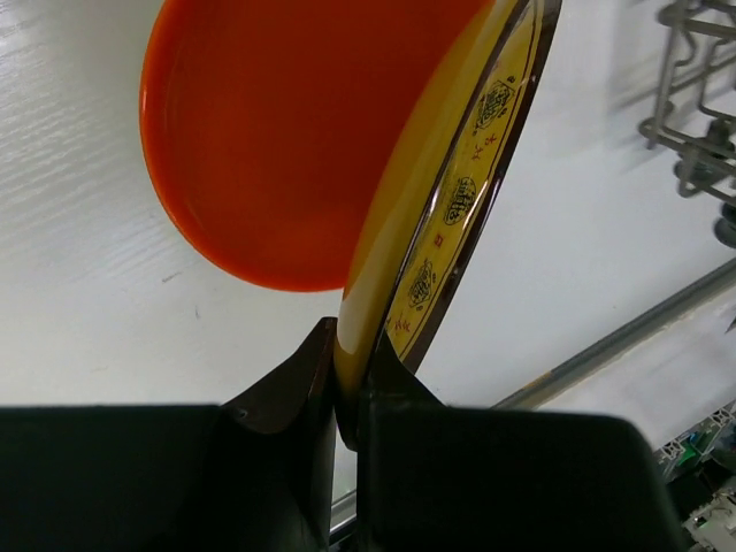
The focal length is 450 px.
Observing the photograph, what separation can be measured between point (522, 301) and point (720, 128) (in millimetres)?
160

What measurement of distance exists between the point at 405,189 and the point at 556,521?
6.8 cm

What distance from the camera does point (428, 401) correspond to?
8.2 cm

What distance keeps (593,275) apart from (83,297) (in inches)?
13.78

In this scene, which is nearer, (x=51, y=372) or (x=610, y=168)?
(x=51, y=372)

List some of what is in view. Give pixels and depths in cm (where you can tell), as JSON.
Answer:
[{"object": "orange plate", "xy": [289, 138], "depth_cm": 18.0}, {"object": "golden-brown patterned plate", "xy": [462, 206]}]

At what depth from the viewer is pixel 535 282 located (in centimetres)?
33.3

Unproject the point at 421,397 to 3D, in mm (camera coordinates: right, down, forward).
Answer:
(10, 22, 85)

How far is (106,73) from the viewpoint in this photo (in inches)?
5.83

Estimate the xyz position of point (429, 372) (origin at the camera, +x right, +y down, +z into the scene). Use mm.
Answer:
(47, 70, 345)

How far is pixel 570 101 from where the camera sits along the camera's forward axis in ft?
0.795

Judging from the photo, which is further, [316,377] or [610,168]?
[610,168]

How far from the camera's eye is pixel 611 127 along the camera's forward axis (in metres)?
0.267

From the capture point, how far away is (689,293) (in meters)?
0.467

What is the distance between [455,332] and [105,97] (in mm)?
255

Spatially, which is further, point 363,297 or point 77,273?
point 77,273

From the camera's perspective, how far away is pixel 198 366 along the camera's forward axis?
0.243m

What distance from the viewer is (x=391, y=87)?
0.616ft
